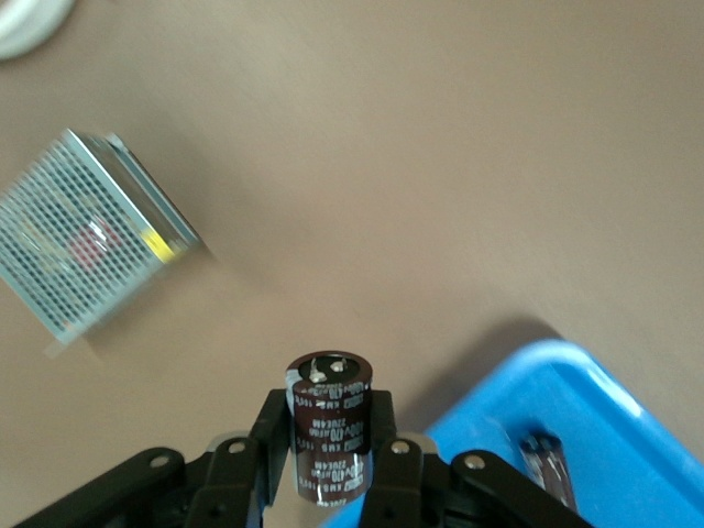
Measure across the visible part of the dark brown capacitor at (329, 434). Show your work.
Real size ≈ 5.2 cm
Edges: (329, 351), (329, 506)
Apparent size = 506 - 351 = 155 px
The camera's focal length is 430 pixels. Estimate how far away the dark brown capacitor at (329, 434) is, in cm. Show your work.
Distance from the camera = focal length * real size / apparent size = 430 * 5.2 / 155 = 14.4 cm
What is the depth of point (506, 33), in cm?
28.0
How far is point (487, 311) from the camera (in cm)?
31.2
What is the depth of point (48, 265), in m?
0.288
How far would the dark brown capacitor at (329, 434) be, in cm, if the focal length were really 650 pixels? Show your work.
Distance from the camera = focal length * real size / apparent size = 650 * 5.2 / 155 = 21.8 cm
